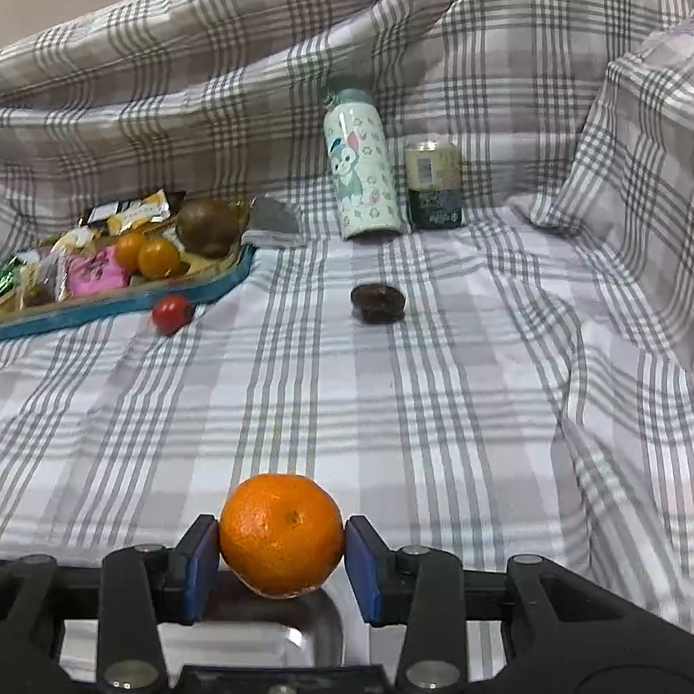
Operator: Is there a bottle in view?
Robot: Yes, a pale green bottle with a cartoon character stands at the back.
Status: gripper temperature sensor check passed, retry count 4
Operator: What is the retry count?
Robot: 4
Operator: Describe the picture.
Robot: A gripper holds an orange fruit in front of a plaid cloth with a tray of snacks and fruit, a small red fruit, a dark round object, a bottle and a can.
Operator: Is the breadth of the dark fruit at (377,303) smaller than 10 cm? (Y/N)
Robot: Y
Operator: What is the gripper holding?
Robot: An orange citrus fruit
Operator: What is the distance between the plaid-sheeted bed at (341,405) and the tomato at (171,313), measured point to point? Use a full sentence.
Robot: The distance separating the plaid-sheeted bed at (341,405) and the tomato at (171,313) is roughly 17.9 cm.
